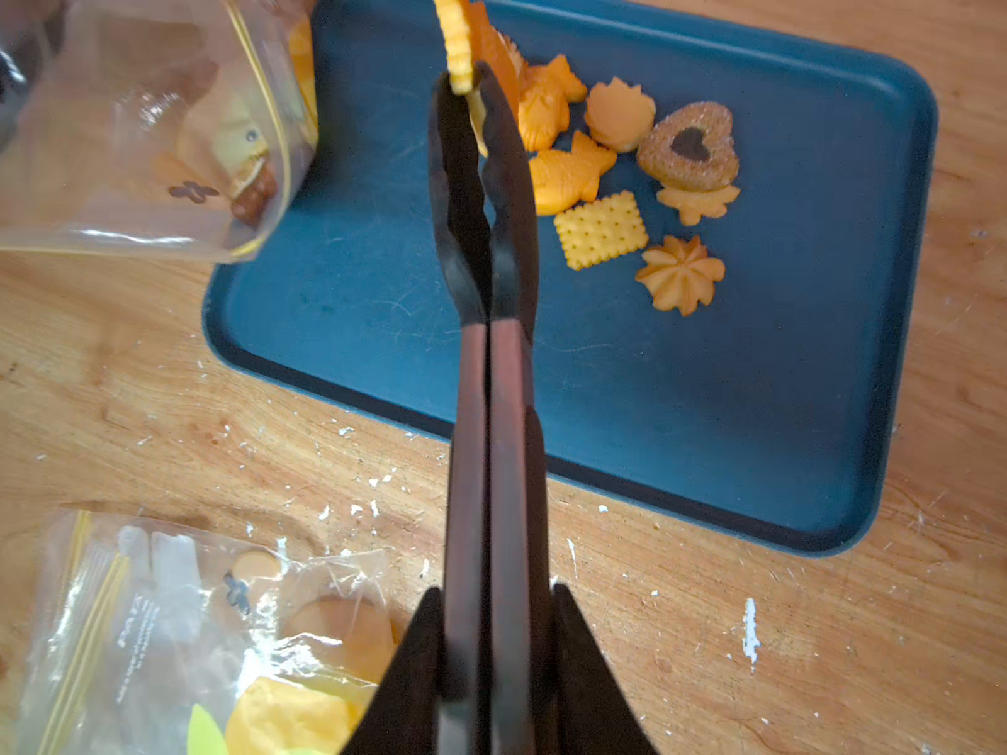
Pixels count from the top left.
Give your best guess for how wide the brown cookie at pixel x=685, y=153 is. Answer in a sentence.

It measures about 0.050 m.

Estimate how far from the lens the brown cookie at pixel x=685, y=153 is. Tell me briefly.

0.229 m or so.

